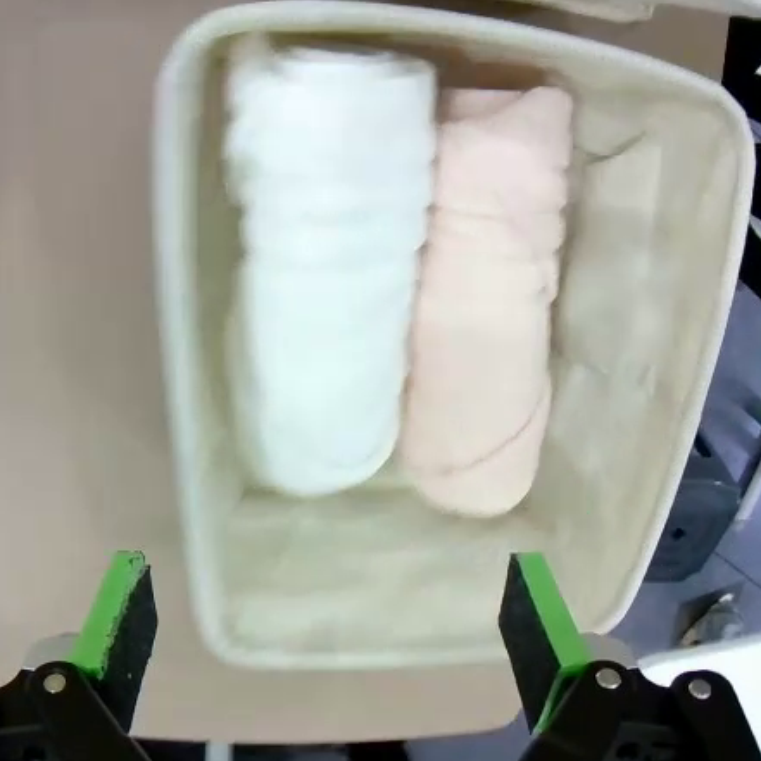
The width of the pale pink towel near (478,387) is 5.6 cm.
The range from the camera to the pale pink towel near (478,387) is 27.6 cm.
